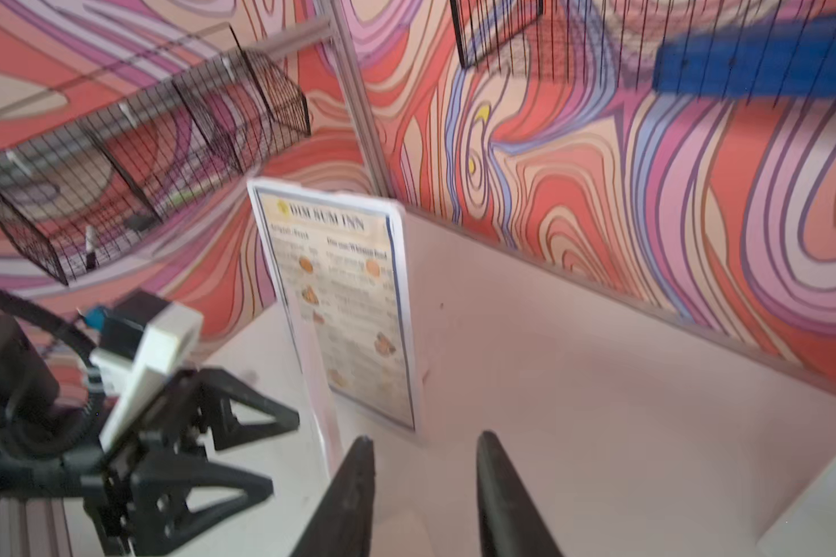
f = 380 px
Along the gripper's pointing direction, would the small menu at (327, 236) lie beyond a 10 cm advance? Yes.
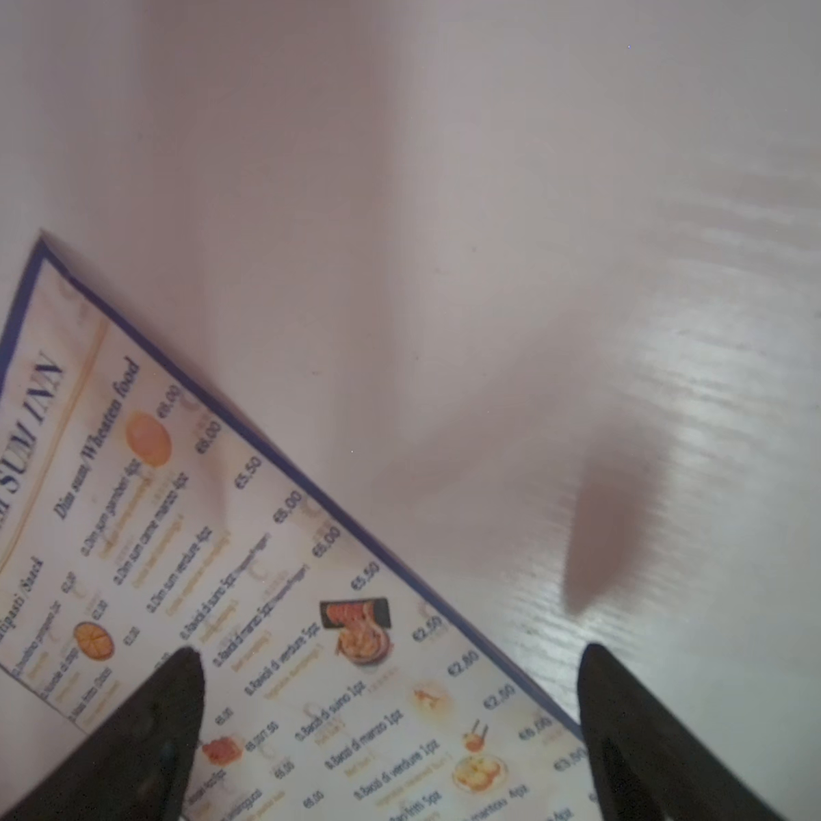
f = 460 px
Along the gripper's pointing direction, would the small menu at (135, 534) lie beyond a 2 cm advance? Yes.
